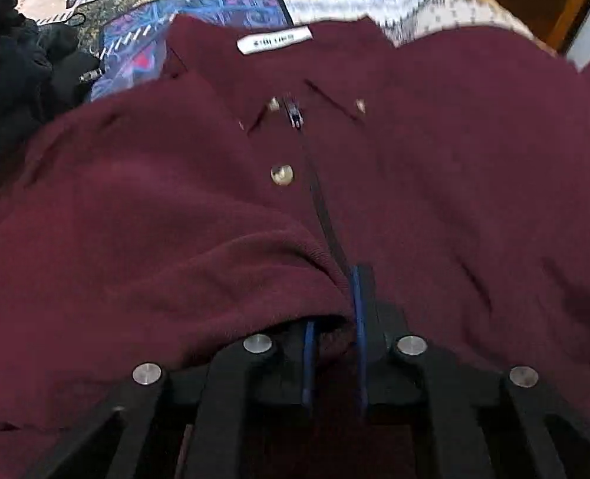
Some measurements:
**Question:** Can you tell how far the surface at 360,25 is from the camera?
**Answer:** about 10.9 in

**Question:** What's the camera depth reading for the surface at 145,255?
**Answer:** about 6.3 in

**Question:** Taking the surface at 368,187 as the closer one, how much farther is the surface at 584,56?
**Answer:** about 25.2 in

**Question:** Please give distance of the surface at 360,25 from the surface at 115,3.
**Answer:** about 10.6 in

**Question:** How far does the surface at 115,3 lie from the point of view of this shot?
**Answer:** about 11.7 in

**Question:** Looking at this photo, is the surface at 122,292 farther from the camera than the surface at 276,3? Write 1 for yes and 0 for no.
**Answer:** 0

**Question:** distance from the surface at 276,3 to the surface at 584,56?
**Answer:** about 47.1 in

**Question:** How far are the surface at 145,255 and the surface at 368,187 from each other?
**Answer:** about 4.6 in

